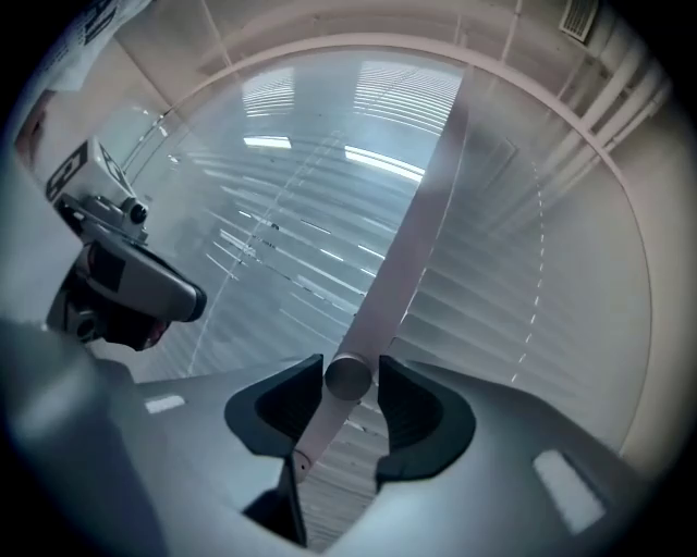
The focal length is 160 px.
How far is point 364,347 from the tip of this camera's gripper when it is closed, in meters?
0.018

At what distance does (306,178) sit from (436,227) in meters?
0.168

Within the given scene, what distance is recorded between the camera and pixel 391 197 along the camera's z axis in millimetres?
176

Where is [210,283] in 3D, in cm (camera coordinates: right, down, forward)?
(-17.9, 1.0, 17.5)

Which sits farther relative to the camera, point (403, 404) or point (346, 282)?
point (346, 282)

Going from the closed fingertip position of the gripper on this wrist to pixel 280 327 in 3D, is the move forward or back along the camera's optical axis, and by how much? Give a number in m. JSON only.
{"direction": "forward", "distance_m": 0.046}

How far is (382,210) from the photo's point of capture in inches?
6.79

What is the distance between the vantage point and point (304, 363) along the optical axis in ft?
0.279

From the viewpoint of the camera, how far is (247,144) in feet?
0.798

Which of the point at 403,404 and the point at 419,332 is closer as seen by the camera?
the point at 403,404

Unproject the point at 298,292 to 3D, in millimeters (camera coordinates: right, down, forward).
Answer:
(-50, 16, 158)

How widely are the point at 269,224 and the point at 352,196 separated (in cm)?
10.4

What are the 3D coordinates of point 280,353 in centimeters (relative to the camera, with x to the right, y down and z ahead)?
(-6.9, 7.7, 14.9)

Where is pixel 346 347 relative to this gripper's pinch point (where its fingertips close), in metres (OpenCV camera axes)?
(0.005, -0.003, 0.003)

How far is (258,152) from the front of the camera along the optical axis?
227 millimetres

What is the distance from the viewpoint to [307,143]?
213 mm

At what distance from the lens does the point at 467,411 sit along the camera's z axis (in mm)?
41

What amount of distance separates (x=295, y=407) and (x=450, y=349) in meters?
0.135

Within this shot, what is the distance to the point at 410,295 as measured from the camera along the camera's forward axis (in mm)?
116

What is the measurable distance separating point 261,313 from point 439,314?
17.5 cm

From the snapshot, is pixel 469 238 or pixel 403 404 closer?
pixel 403 404

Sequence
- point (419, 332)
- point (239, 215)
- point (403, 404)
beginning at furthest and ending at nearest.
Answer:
point (239, 215), point (419, 332), point (403, 404)

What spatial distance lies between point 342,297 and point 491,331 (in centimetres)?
15.3

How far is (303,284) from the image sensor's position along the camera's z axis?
0.159 m

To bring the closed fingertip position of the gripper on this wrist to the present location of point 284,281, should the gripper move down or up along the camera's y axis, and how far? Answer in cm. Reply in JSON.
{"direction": "up", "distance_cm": 4.8}

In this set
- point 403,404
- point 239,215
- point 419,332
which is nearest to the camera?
point 403,404

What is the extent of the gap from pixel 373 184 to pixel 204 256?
0.813 feet
